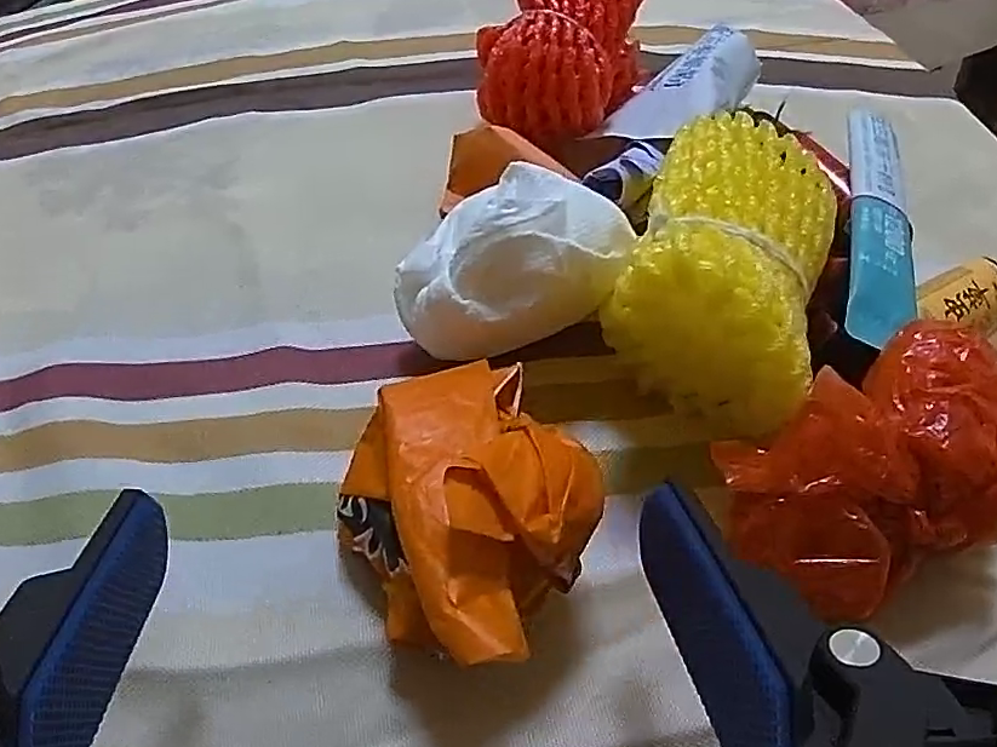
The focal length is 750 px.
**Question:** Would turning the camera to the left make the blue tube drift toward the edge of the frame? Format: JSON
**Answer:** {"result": "yes"}

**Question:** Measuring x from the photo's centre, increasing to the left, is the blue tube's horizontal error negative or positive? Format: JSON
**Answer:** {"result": "negative"}

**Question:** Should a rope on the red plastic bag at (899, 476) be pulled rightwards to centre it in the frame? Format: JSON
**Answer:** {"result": "no"}

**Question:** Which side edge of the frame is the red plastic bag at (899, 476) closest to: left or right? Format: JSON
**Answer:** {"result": "right"}

